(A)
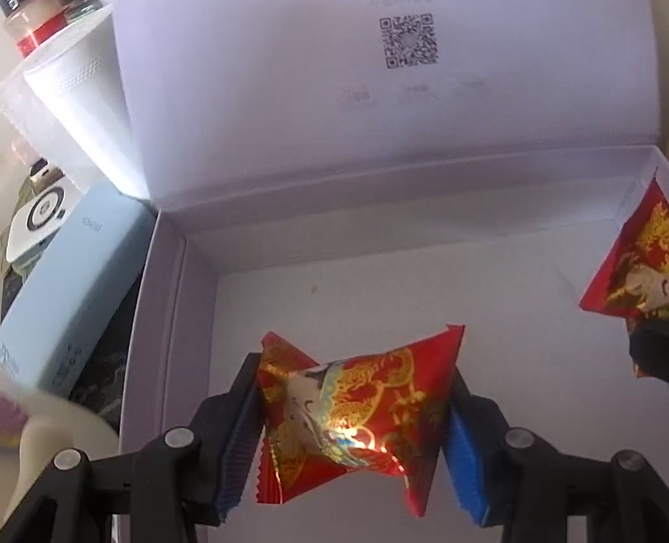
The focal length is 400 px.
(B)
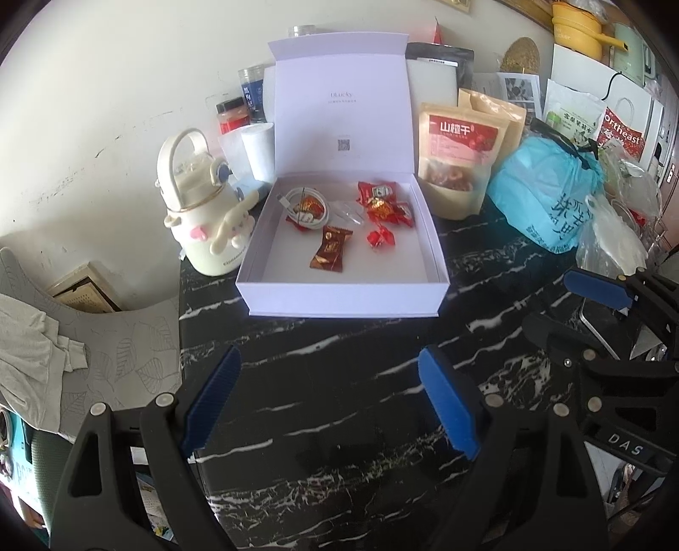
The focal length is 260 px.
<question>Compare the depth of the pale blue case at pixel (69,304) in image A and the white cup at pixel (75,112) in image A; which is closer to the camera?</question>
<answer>The white cup is closer.</answer>
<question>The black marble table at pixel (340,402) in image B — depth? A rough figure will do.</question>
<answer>Around 227 millimeters.</answer>
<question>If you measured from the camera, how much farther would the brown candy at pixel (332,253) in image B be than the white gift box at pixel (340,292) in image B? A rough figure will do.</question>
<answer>It's 78 millimeters deeper.</answer>
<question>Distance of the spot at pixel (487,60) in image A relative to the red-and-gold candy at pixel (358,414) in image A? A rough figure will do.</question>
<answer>Around 120 millimeters.</answer>
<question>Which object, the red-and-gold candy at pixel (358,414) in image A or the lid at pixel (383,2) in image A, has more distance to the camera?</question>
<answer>The lid is deeper.</answer>
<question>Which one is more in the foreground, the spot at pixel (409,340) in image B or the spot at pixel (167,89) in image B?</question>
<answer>The spot at pixel (409,340) in image B is nearer.</answer>
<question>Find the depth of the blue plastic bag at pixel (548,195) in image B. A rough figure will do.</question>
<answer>262 millimeters, roughly.</answer>
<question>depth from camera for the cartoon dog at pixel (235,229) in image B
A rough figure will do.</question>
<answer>It's about 283 millimeters away.</answer>
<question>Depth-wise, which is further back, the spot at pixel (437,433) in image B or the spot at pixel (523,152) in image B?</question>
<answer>Farther: the spot at pixel (523,152) in image B</answer>
